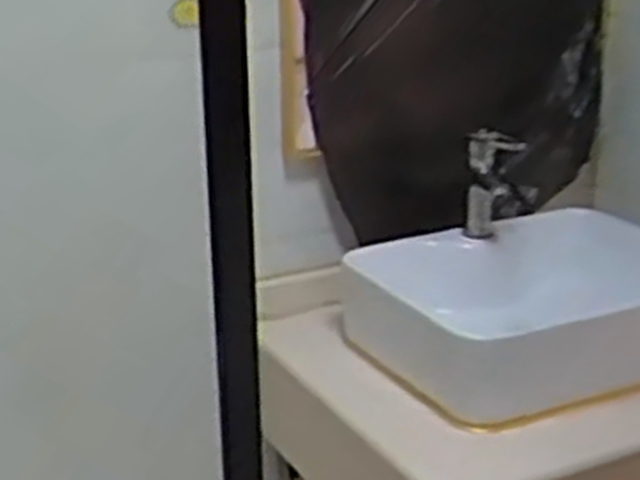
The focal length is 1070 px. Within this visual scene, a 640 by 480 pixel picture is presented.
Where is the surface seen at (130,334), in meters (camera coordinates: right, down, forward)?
(-0.263, 0.131, 1.468)

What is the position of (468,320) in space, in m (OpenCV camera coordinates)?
(0.212, 0.115, 1.528)

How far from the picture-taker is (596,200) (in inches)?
65.92

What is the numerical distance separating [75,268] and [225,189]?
1.18m

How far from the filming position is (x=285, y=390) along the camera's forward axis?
1408 millimetres

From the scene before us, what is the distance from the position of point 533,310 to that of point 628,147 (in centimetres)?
31.9

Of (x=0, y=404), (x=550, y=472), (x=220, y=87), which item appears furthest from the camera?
(x=0, y=404)

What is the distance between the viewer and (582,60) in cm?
163.3

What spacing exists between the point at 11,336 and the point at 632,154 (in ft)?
3.14

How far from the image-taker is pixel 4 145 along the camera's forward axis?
1.31 metres

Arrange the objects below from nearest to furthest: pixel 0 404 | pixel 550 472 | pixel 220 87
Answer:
pixel 220 87 < pixel 550 472 < pixel 0 404

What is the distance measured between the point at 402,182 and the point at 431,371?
1.259ft

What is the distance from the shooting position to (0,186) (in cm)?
138.1

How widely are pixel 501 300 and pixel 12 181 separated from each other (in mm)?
699

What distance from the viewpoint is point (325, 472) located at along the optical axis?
144.3cm

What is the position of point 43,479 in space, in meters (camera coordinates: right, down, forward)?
(-0.397, 0.343, 1.511)

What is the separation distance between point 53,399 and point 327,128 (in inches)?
21.38

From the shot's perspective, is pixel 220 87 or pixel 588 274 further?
pixel 588 274

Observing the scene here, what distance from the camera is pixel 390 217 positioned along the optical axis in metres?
1.65

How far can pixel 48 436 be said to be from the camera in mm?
1493

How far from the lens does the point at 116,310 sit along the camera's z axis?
4.746 ft

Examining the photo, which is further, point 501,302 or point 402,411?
point 501,302

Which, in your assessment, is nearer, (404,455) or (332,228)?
(404,455)
